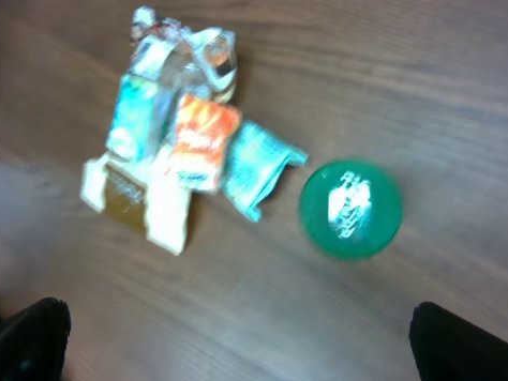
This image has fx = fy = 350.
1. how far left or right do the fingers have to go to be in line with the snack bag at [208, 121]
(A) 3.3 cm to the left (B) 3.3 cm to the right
(A) 3.3 cm to the left
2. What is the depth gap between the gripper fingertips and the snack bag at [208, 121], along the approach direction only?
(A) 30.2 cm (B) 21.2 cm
(B) 21.2 cm
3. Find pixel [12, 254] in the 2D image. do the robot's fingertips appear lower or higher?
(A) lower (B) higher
(A) lower
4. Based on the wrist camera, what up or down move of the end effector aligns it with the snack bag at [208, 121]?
0.5 cm up
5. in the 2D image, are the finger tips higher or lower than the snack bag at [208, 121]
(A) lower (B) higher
(A) lower
